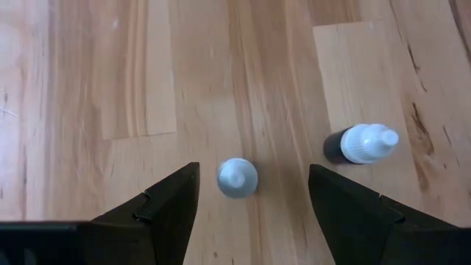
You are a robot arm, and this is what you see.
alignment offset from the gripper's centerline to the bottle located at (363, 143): Right: 4.1 cm; up: 1.9 cm
